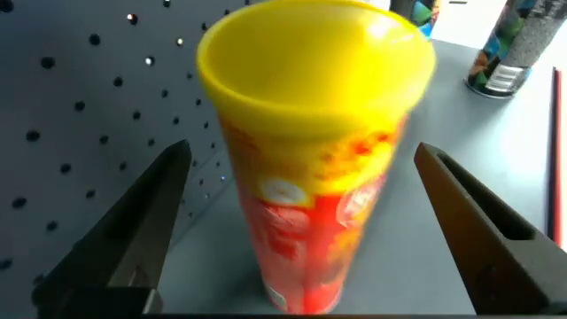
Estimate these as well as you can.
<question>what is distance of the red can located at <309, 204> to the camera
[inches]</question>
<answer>Around 4.3 inches.</answer>
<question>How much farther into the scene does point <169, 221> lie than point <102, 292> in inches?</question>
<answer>It's 1.6 inches farther away.</answer>
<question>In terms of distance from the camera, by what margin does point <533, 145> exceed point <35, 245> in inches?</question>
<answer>By about 6.1 inches.</answer>
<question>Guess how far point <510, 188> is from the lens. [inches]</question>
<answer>Point <510, 188> sits about 11.6 inches away.</answer>
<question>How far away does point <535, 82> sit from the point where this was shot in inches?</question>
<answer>Somewhere near 15.9 inches.</answer>
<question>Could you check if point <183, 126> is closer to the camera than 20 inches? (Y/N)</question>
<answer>Y</answer>
